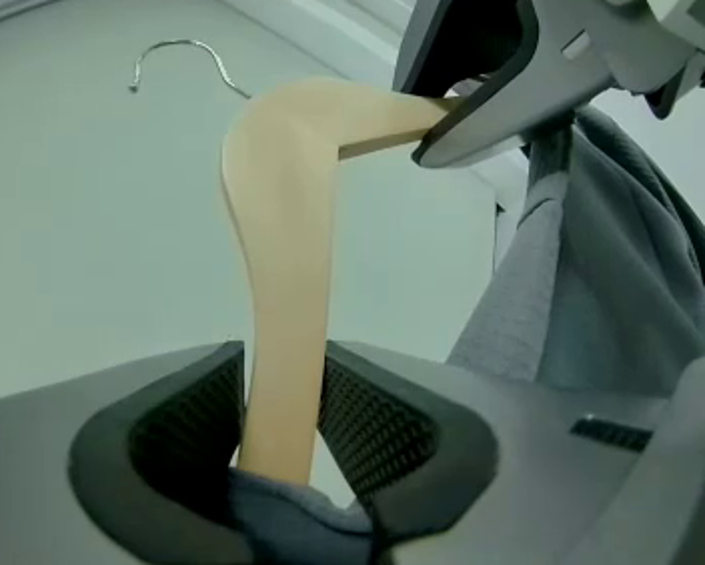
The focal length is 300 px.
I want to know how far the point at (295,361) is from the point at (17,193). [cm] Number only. 74.6
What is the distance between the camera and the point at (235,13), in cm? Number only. 91.4
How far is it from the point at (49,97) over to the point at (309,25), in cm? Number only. 104.7
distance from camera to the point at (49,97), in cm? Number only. 43.0
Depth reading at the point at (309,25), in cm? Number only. 95.7
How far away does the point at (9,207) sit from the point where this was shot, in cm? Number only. 36.0
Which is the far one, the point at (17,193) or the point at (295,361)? point at (17,193)
